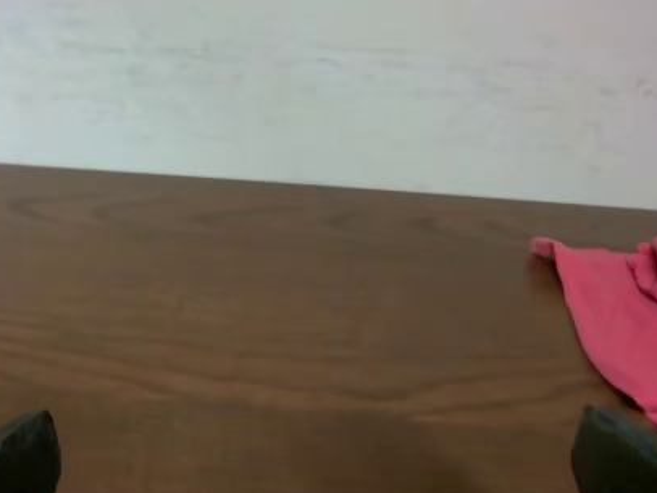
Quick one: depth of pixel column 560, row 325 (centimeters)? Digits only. 41.5
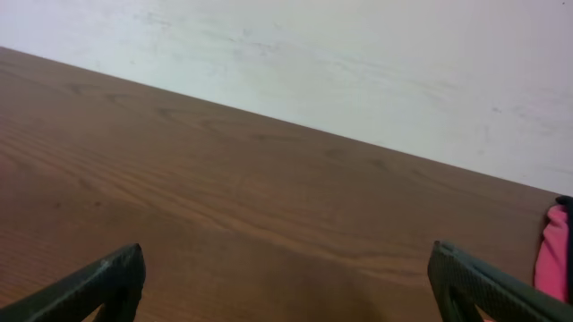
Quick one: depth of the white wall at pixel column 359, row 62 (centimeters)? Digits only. 54.3
